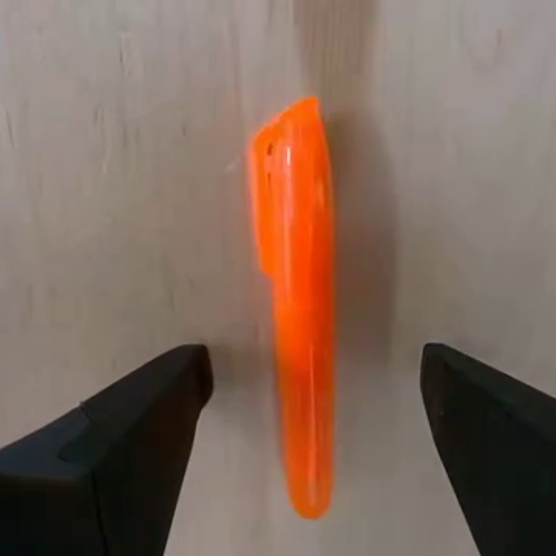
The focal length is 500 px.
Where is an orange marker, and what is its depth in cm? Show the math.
Location: (297, 294)
Opposite edges: (283, 109), (320, 515)
Span in pixels = √((320 - 283)² + (515 - 109)²) = 408 px
Physical span ≈ 7.1 cm
Depth = focal length × physical span / span in pixels = 500 × 7.1 / 408 = 8.7 cm
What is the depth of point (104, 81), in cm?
7.2
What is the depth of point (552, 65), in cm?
7.6
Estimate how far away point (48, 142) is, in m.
0.074
